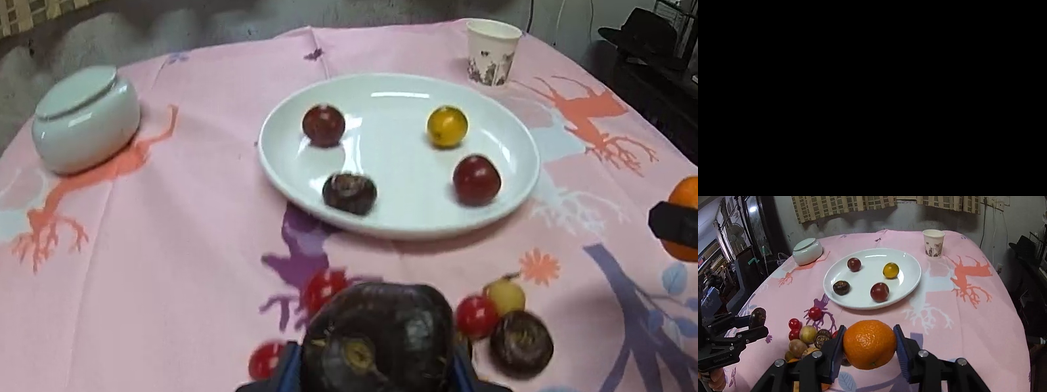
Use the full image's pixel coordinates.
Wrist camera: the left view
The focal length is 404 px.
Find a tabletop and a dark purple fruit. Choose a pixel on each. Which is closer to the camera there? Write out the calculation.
Tabletop: at (124, 303), depth ≈ 25.2 cm
Dark purple fruit: at (377, 356), depth ≈ 10.1 cm
Comparison: 10.1 < 25.2
Closer to the camera: dark purple fruit
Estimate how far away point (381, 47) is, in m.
0.547
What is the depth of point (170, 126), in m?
0.403
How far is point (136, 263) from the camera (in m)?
0.277
